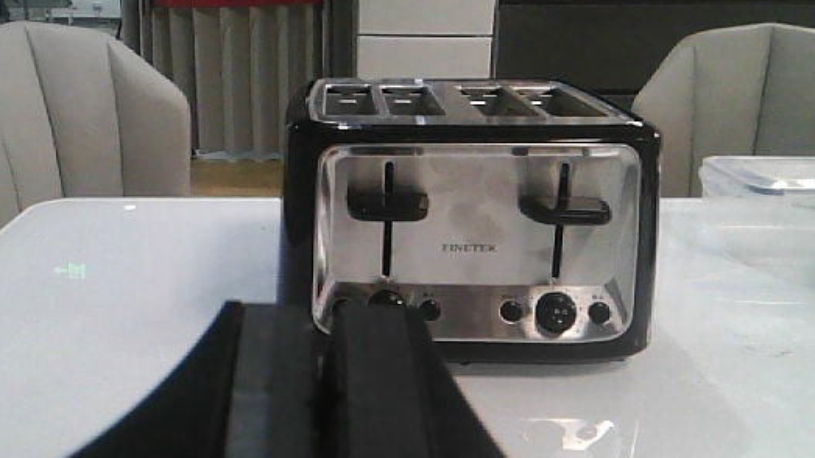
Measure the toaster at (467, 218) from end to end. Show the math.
Actual size ≈ 24.9 cm
Endpoints: (283, 212), (655, 226)
Apparent size = √((655 − 283)² + (226 − 212)²) = 372 px
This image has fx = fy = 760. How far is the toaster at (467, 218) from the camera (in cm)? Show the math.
Depth = focal length × actual size ÷ apparent size = 760 × 24.9 ÷ 372 = 50.9 cm
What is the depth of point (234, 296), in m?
0.665
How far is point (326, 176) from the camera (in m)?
0.506
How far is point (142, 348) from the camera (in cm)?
57.4
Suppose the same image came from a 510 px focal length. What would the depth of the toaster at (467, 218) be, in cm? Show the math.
Depth = focal length × actual size ÷ apparent size = 510 × 24.9 ÷ 372 = 34.1 cm
